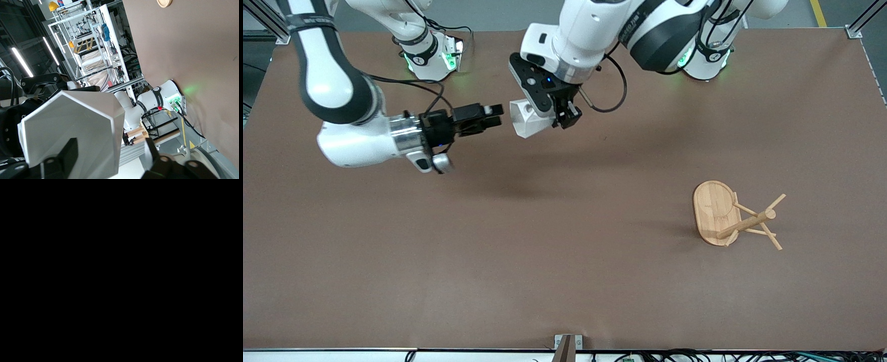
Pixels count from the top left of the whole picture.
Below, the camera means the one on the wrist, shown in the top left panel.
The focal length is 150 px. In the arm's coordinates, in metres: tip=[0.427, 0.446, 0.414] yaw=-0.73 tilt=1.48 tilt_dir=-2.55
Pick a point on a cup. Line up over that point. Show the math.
Cup: at (74, 123)
Going straight down, the gripper lands at: (111, 142)
Offset right in the image ≈ -0.035 m
Offset up in the image ≈ -0.004 m
Image right, in the arm's axes = (cos(yaw), sin(yaw)) = (cos(-0.73), sin(-0.73)) = (0.745, -0.667)
Image up, in the arm's axes = (-sin(yaw), cos(yaw)) = (0.667, 0.745)
Move = offset right × image right + offset up × image up = -0.035 × (0.745, -0.667) + (-0.004) × (0.667, 0.745) = (-0.029, 0.020) m
Target = tip + move = (0.427, 0.446) + (-0.029, 0.020) = (0.398, 0.466) m
Length of the move = √((-0.029)² + 0.020²) = 0.035 m
Lined up already (within 0.02 m)? 0.035 ≥ 0.02, so no
